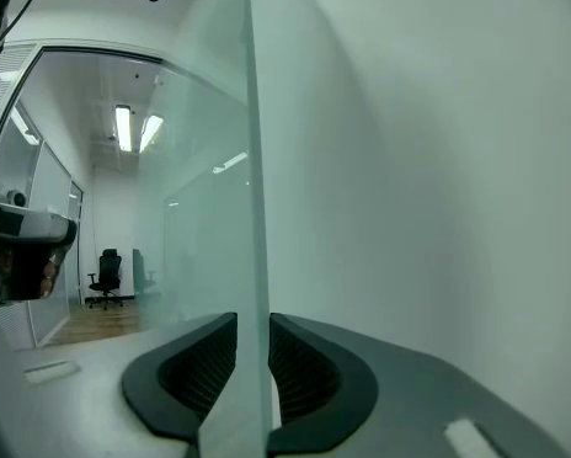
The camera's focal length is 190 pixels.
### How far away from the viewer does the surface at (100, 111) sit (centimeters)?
The camera is 163.5 centimeters from the surface at (100, 111).

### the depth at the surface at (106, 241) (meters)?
2.343 meters.

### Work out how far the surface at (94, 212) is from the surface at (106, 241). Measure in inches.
Approximately 22.7 inches.

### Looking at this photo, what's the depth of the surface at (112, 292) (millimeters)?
I'd say 2285 millimeters.

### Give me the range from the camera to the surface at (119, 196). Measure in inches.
Approximately 100.0 inches.

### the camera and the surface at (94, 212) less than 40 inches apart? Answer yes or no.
no

